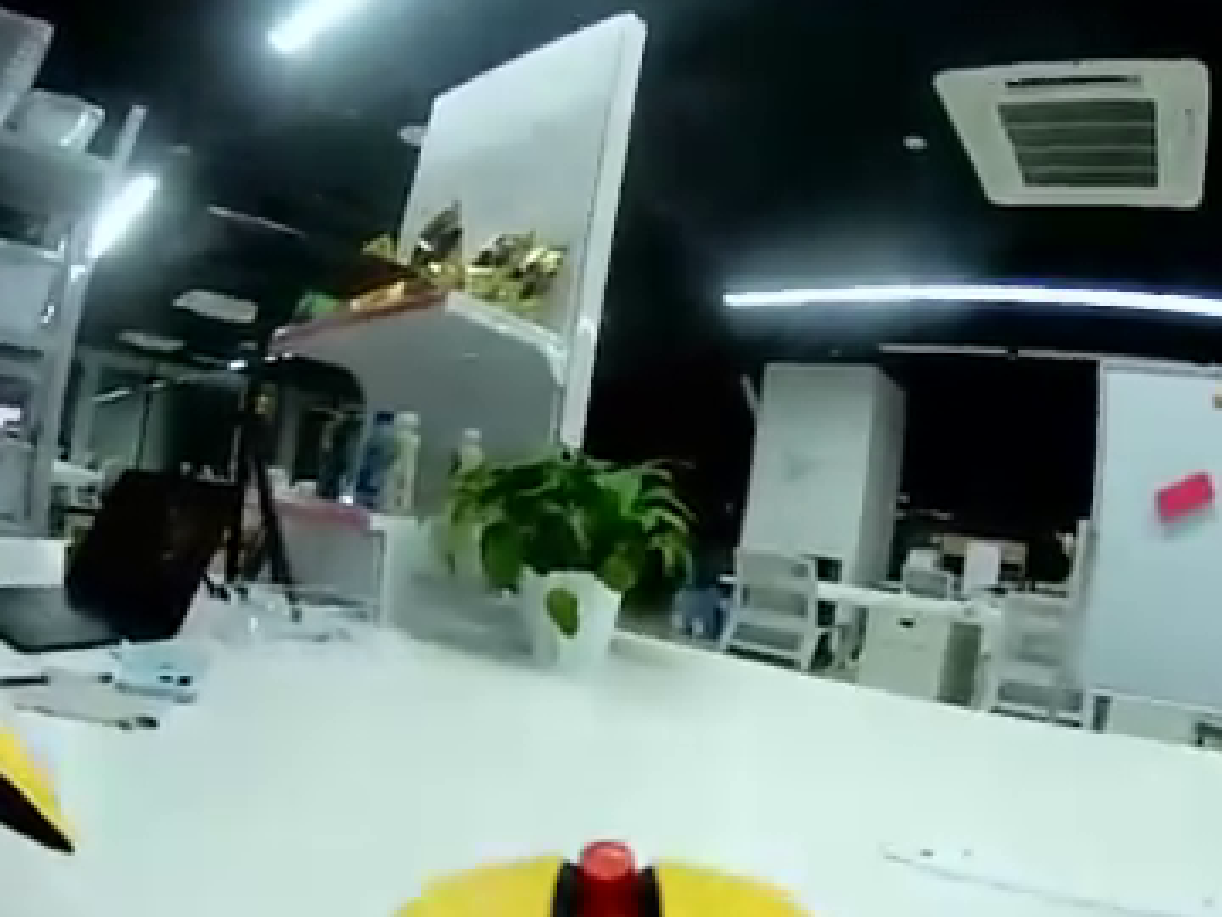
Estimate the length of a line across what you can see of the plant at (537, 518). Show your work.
True span ~ 36.5 cm
Edges: (448, 516), (689, 524)
Apparent span = sqrt((689 - 448)**2 + (524 - 516)**2) = 241 px
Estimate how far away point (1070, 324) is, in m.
4.280
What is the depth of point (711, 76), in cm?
245.8
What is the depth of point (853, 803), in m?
0.556
